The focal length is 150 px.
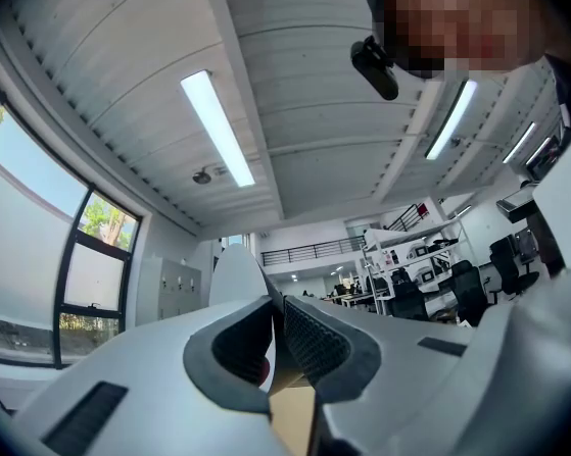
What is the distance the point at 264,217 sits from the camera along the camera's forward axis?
2936 mm

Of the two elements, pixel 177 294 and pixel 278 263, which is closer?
pixel 177 294

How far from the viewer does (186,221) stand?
266.7 centimetres

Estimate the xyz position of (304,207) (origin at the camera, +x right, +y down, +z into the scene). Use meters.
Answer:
(0.383, -0.401, 3.014)

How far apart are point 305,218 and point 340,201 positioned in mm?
783

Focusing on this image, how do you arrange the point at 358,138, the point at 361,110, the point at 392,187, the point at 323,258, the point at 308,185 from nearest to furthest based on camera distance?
the point at 361,110 < the point at 358,138 < the point at 308,185 < the point at 392,187 < the point at 323,258

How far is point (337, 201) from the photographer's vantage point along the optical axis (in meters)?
2.953

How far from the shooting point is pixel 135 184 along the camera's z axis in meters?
1.531

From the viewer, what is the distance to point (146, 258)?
1.609 m

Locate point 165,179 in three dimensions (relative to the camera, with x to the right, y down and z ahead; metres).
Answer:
(-1.661, -0.678, 1.760)

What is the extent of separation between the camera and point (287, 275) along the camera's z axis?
546.5 cm

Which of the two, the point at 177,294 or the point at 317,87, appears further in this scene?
the point at 177,294

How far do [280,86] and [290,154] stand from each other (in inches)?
32.09

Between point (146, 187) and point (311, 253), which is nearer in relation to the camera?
point (146, 187)

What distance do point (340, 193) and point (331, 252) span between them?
3.062 meters

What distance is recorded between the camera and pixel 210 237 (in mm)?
3068

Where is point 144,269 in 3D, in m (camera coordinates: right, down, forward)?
(-1.809, 0.562, 1.538)

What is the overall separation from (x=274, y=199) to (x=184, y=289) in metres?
1.834

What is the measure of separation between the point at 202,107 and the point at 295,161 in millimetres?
1299

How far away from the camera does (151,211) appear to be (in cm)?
192.6

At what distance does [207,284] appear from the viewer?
3173 millimetres

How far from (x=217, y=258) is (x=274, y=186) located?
279.6 centimetres

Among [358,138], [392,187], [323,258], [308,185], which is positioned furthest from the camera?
[323,258]
